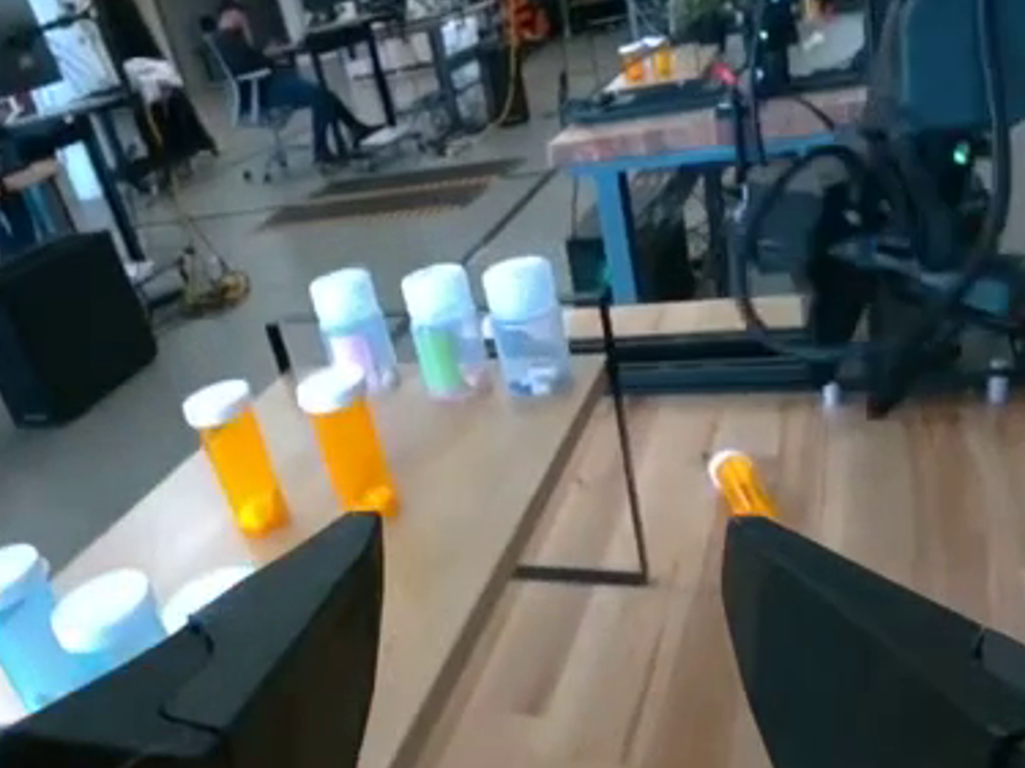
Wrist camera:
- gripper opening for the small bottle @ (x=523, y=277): 34 millimetres
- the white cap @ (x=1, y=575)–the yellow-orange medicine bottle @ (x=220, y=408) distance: 105 millimetres
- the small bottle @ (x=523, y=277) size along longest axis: 67 millimetres
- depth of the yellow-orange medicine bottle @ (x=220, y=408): 351 millimetres
